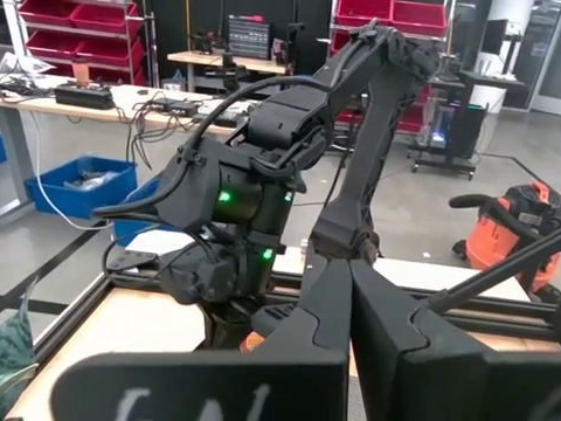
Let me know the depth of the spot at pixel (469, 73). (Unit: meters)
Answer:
Maybe 3.434 m.
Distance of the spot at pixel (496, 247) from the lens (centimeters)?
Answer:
Depth: 189.3 cm.
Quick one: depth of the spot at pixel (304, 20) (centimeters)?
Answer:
Somewhere near 414.6 cm.
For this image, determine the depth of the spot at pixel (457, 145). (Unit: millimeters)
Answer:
3675 mm.
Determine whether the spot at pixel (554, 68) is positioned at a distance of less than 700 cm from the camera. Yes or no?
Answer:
yes
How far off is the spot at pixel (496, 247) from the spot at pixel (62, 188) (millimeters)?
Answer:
I get 2498 mm.
